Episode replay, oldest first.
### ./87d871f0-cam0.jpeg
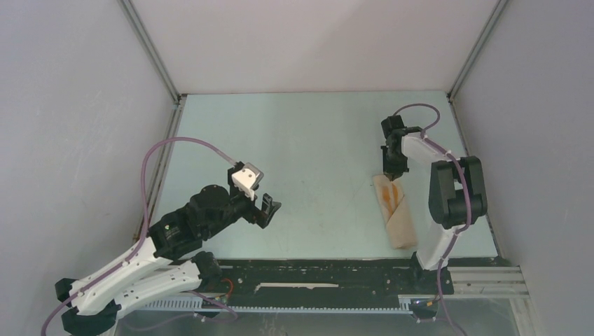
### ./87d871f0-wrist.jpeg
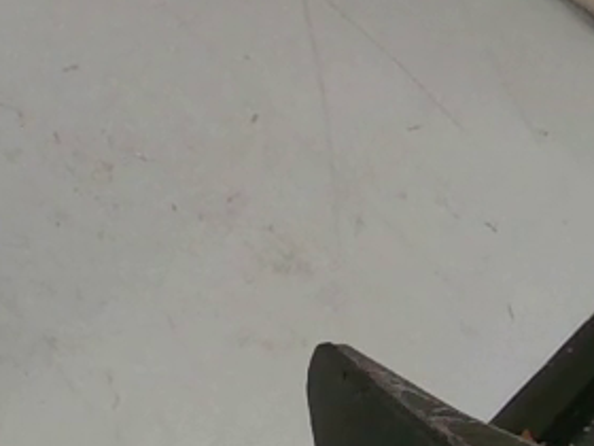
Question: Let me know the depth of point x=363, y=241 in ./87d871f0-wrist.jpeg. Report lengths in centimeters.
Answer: 43.1 cm.

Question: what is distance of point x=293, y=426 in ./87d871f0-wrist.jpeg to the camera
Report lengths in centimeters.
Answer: 39.1 cm.

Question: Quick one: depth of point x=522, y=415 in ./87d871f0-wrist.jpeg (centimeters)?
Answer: 42.0 cm.

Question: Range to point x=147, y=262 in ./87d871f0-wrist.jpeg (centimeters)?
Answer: 40.0 cm.

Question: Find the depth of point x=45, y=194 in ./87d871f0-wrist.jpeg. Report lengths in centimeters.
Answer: 39.8 cm.

